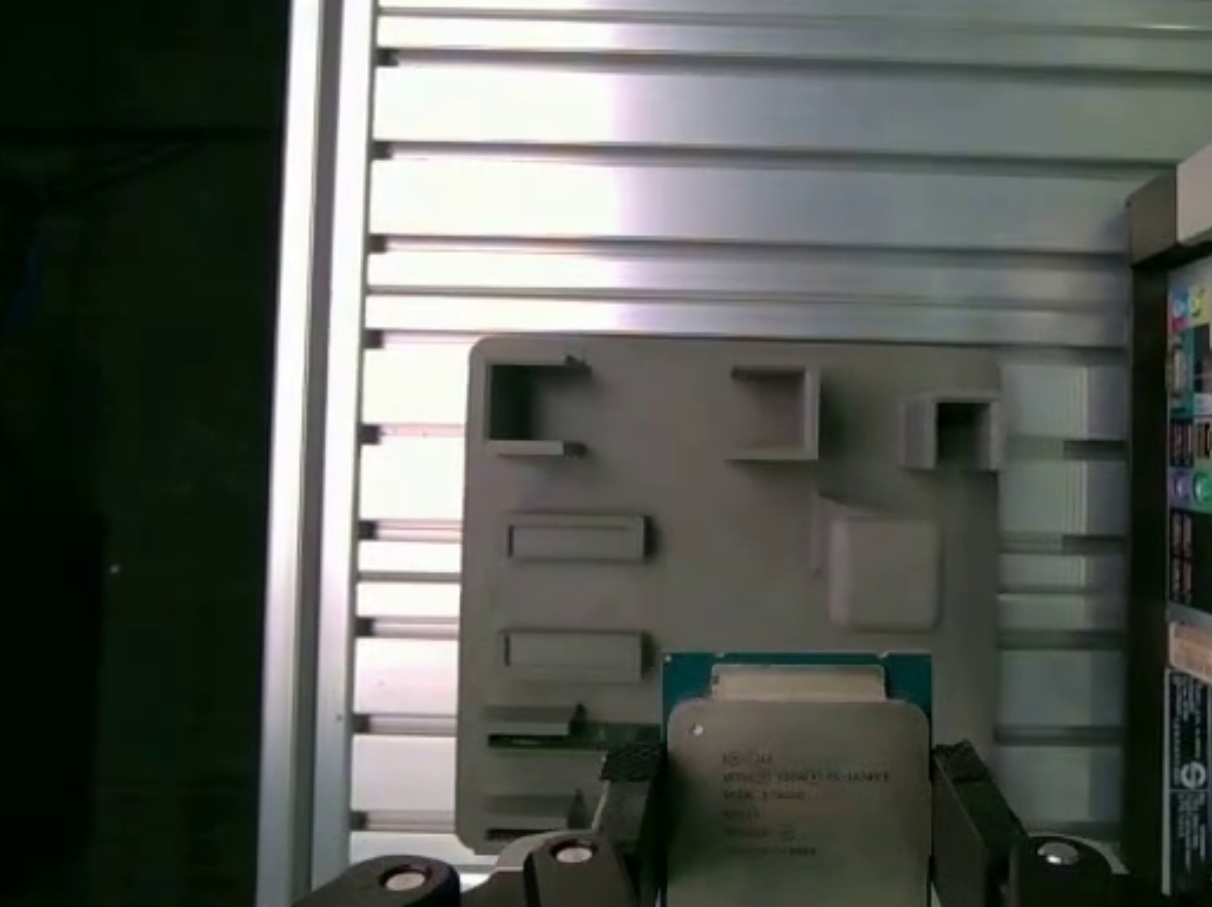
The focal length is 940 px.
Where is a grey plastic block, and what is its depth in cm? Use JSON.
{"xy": [550, 538], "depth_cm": 37.0}
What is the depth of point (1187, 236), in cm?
33.1
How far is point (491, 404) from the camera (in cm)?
34.8
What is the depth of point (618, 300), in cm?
39.2
